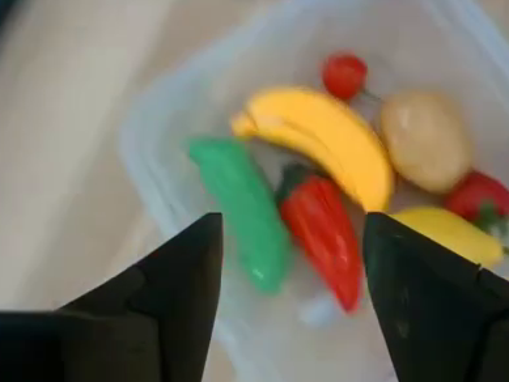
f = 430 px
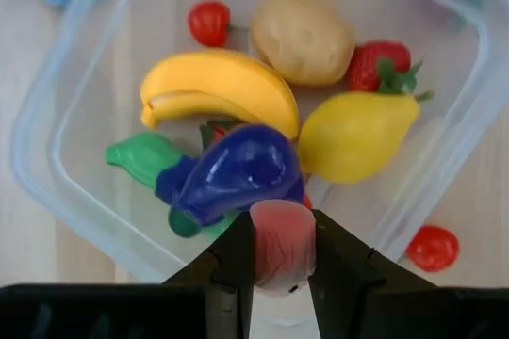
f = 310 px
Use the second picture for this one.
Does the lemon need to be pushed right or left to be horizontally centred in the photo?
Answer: left
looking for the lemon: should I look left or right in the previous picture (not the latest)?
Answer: right
